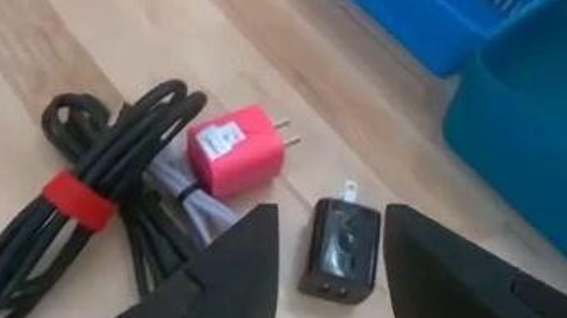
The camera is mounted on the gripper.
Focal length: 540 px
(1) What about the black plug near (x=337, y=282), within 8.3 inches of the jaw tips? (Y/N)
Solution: Y
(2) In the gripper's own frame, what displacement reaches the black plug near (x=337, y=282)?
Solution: right: 0.5 inches, down: 3.5 inches, forward: 4.0 inches
